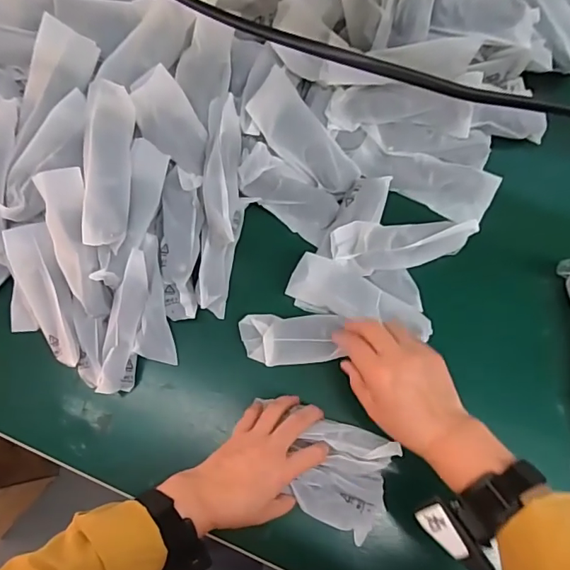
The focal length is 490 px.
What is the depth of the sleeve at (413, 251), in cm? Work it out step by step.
Edges: (331, 233), (476, 232)
True size ≈ 15.1 cm
Size in the image = √((476 − 331)² + (233 − 232)²) = 145 px
Distance from the camera = focal length × true size / size in the image = 490 × 15.1 / 145 = 51.0 cm
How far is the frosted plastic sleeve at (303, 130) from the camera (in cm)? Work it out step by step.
Edges: (262, 83), (345, 192)
True size ≈ 14.2 cm
Size in the image = √((345 − 262)² + (192 − 83)²) = 137 px
Distance from the camera = focal length × true size / size in the image = 490 × 14.2 / 137 = 50.8 cm
